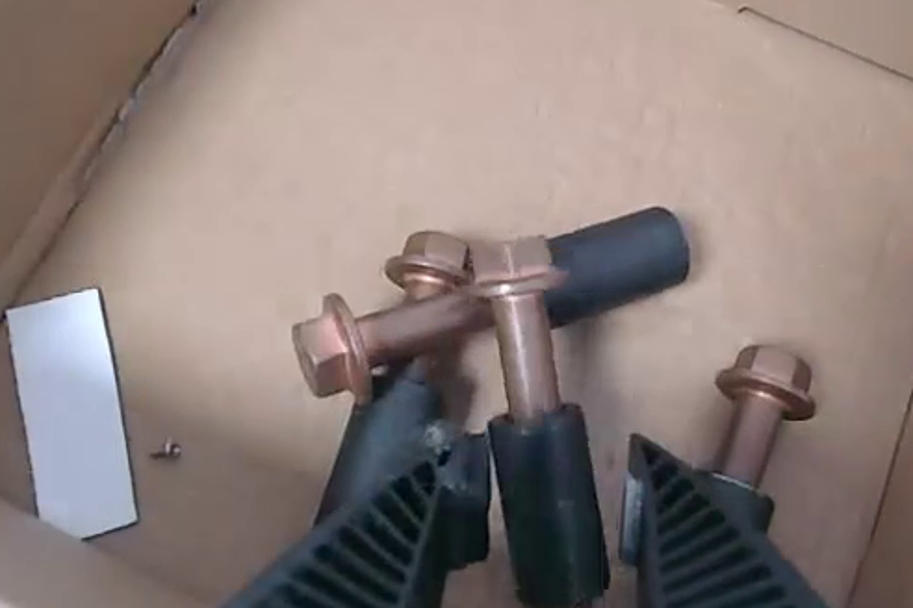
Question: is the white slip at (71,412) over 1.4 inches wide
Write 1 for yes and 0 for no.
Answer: 0

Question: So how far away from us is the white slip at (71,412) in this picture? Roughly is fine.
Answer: I'd estimate 17 centimeters.

